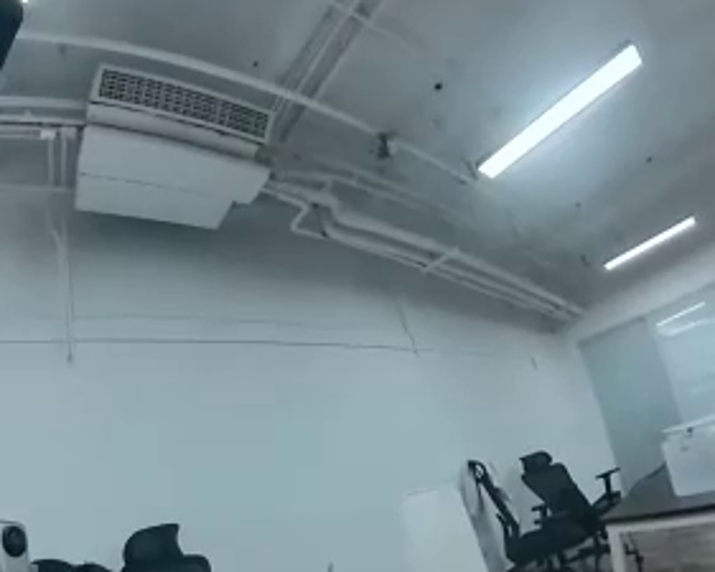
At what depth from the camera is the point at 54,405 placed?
4.181ft

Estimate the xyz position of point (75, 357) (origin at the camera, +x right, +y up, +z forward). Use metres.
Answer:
(-1.291, -0.250, 1.455)

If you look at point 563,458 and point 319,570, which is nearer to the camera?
point 319,570

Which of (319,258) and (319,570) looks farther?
(319,258)

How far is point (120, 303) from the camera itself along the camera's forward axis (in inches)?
69.25

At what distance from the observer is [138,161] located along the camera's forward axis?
5.410 feet

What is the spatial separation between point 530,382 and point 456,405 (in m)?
1.503

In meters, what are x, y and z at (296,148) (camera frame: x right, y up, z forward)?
(-0.351, 0.857, 2.434)

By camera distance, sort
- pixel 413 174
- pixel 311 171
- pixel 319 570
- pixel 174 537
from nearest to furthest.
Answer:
1. pixel 174 537
2. pixel 319 570
3. pixel 311 171
4. pixel 413 174

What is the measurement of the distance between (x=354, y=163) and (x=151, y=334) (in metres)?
2.053

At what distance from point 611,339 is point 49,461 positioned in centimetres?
603.7

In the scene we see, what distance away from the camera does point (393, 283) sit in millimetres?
3347

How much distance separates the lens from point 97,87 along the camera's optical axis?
1.353 m

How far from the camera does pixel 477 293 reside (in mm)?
4274

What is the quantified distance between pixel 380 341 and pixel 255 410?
119.9 cm

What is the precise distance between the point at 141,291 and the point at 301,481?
4.467ft

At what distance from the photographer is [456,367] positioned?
3.282 metres

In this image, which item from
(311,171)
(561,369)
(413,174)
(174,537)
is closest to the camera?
(174,537)

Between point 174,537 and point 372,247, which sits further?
point 372,247

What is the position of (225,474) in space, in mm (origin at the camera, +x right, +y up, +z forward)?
(-625, -880, 1588)

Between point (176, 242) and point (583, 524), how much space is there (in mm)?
3418

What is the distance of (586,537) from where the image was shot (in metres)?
2.059

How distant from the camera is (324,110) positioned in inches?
76.73
